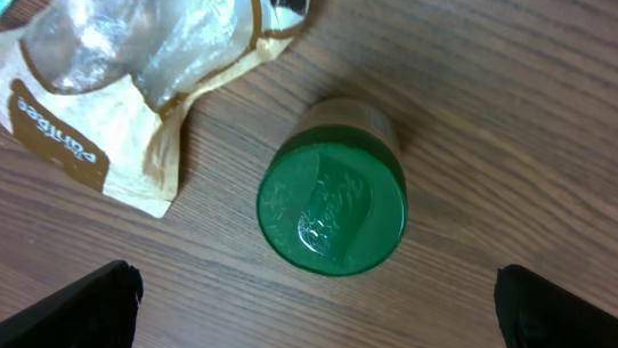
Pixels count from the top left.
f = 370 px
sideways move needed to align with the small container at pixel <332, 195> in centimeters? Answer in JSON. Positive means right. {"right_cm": 0.3}
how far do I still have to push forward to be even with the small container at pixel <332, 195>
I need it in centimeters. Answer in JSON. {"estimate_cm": 6.0}
